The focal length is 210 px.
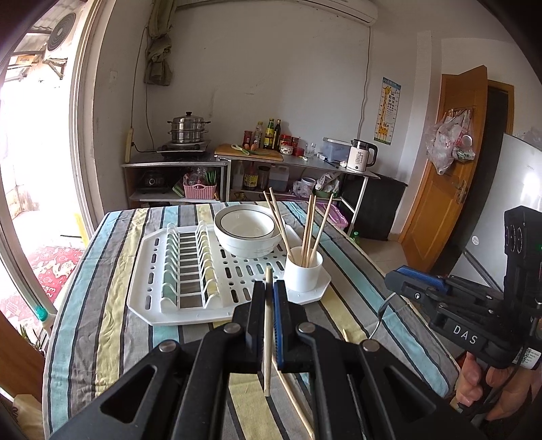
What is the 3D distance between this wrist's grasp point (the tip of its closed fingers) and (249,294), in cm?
25.6

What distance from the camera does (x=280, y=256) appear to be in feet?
1.571

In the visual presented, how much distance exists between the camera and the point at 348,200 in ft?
5.690

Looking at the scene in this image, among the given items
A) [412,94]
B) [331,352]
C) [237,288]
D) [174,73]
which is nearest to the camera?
[331,352]

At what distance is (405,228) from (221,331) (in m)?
2.452

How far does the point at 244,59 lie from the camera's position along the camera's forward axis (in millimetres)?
1218

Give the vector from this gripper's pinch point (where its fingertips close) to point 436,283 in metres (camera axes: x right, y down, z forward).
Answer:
(0.155, 0.012, 0.009)

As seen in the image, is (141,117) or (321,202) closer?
(141,117)

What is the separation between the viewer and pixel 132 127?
1088 millimetres

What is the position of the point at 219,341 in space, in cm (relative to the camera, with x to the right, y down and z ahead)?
(-1.9, 4.2, 7.2)

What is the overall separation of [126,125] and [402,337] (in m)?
1.651

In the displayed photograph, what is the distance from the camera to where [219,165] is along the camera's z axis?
1.205 metres

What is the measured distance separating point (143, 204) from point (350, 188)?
174.1 cm

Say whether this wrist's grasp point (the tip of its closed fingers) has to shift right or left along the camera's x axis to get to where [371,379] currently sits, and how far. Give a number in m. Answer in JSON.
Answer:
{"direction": "right", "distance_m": 0.035}

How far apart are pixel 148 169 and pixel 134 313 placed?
129.7 centimetres

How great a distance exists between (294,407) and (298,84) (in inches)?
73.84

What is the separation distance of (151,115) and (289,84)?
1.153 meters

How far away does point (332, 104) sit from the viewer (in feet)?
4.877

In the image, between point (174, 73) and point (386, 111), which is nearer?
point (174, 73)

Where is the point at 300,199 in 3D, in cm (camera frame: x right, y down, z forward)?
(28.8, -28.6, 177.4)

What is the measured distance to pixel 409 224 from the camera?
191.4 cm

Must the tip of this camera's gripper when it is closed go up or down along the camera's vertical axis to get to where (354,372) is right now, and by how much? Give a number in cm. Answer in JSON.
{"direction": "down", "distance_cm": 1.9}

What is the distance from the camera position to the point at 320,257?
1.260 ft

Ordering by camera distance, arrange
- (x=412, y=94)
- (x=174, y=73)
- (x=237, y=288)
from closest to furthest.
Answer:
(x=237, y=288)
(x=174, y=73)
(x=412, y=94)

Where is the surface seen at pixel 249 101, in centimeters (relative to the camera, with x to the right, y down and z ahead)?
(-14.4, -104.8, 141.8)

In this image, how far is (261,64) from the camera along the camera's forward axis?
4.129 feet

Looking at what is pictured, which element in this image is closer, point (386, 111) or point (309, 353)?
point (309, 353)
